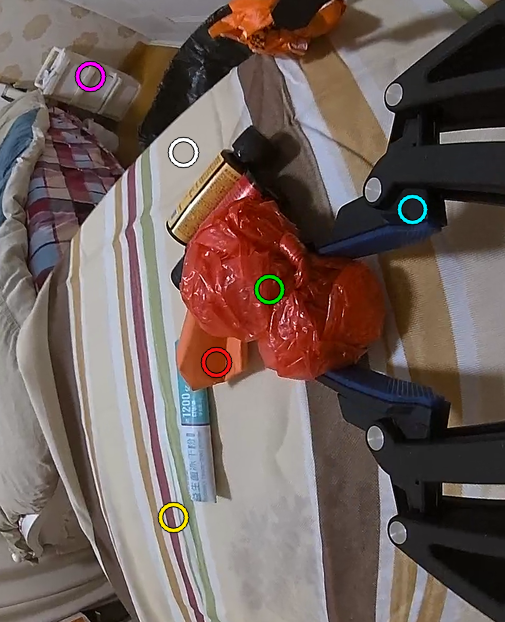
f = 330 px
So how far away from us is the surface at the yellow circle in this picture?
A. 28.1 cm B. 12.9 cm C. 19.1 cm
C.

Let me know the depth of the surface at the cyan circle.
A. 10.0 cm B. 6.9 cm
B.

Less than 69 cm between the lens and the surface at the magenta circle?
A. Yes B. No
B.

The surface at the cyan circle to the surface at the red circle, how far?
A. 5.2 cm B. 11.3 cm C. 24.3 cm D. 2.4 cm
B.

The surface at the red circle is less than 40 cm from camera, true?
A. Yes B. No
A.

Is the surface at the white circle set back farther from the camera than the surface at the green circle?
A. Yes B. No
A.

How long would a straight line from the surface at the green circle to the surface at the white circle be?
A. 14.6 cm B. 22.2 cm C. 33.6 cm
A.

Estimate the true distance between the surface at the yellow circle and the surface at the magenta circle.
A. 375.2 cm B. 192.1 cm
B.

